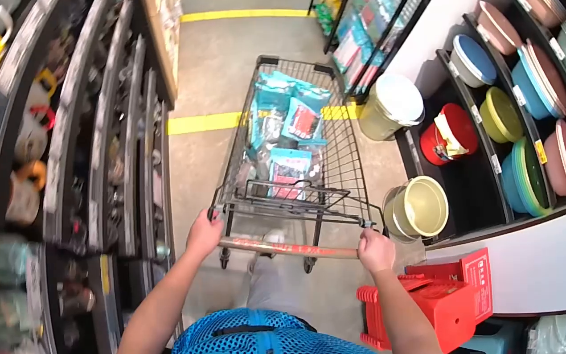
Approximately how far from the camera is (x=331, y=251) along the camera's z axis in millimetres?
617

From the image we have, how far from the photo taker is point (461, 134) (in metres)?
1.413

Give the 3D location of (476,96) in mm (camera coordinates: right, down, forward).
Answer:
(1094, -420, 1186)

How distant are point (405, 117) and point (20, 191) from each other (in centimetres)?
167.1

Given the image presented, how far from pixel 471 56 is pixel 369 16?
0.622m

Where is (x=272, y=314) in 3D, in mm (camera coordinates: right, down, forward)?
(-11, 231, 417)

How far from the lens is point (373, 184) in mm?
1741

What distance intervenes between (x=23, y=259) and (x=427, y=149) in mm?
1956

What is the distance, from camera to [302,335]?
1.093 feet

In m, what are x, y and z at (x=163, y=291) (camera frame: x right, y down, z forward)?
(-0.192, 0.193, 0.393)

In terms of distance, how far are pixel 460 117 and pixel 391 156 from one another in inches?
22.28

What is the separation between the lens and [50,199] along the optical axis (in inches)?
13.10

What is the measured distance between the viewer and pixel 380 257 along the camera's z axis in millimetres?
587

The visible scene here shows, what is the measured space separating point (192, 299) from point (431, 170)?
1659 mm

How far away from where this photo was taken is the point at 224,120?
1631mm

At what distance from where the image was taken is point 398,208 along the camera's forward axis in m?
1.405

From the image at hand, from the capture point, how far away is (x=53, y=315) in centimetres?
26.5
